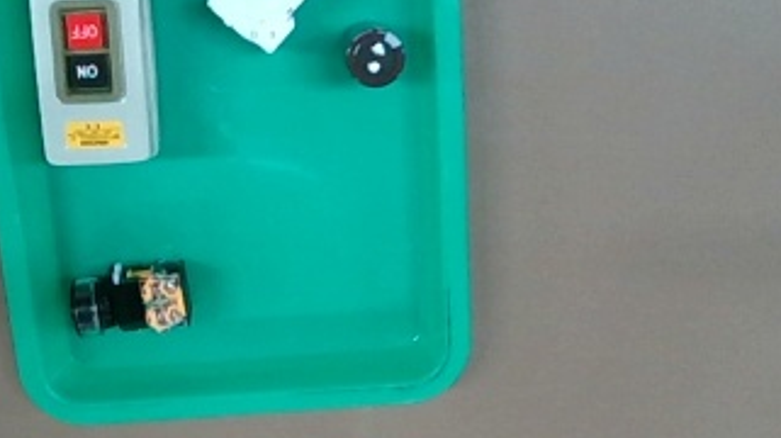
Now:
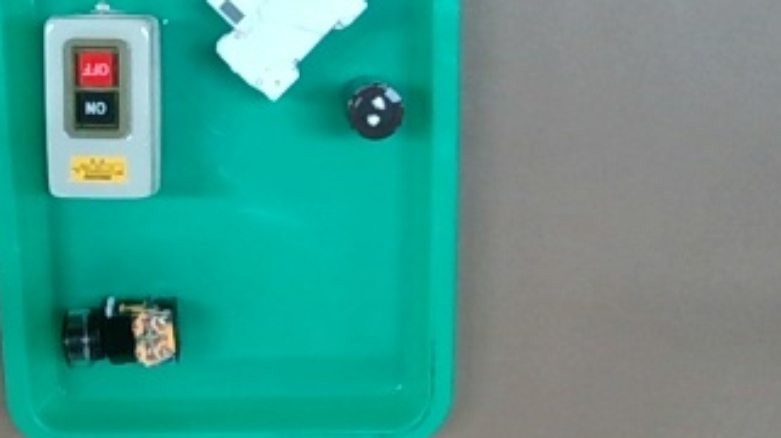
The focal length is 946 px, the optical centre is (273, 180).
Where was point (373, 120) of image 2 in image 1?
[373, 67]
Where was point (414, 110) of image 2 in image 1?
[416, 54]
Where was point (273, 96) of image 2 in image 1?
[270, 48]
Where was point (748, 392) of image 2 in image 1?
[773, 325]
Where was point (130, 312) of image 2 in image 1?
[137, 278]
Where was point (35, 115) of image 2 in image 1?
[26, 82]
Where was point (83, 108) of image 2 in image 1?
[75, 72]
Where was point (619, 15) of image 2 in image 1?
out of view
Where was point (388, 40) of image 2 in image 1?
out of view
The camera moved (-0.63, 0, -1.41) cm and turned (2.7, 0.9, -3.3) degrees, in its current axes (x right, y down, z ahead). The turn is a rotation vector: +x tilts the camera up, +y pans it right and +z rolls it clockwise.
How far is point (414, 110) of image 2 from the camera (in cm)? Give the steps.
In image 1: (416, 54)
Lens distortion: small
With the camera's turn undone = (416, 54) rotated by (-2.7, -0.9, 3.3) degrees = (406, 107)
Parallax in x = 406 - 414 = -8 px, too small to triangulate
Estimated depth ≈ 54.4 cm
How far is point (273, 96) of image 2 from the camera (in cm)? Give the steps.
In image 1: (270, 48)
Lens distortion: small
With the camera's turn undone = (270, 48) rotated by (-2.7, -0.9, 3.3) degrees = (261, 93)
Parallax in x = 261 - 273 = -12 px
Pixels from centre = 261 - 273 = -12 px
Depth = (focal length · move right - pixels from centre · move ahead) / parallax = (946 · (-0.63) - (-12) · (-1.41)) / (-12) = (-595.98 - 16.92) / (-12) = -612.9 / (-12) = 51.1 cm
